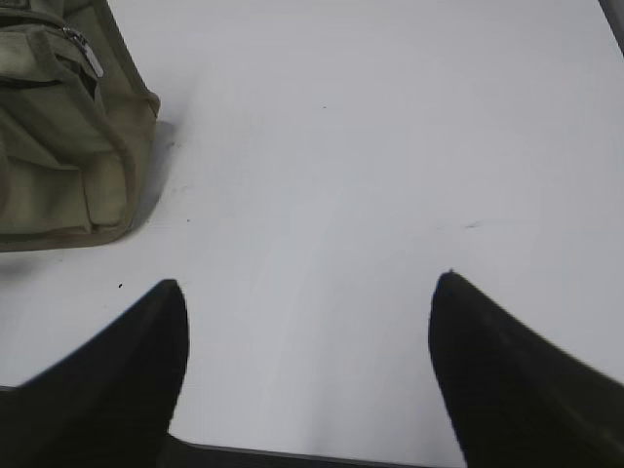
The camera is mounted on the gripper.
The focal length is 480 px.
Relative to my fingertips, how far to the side is the bag @ (79,109)?
Maybe 15.0 cm to the left.

How far ahead, along the approach direction, is the bag @ (79,109) from the gripper fingers?
Estimated 22.8 cm.

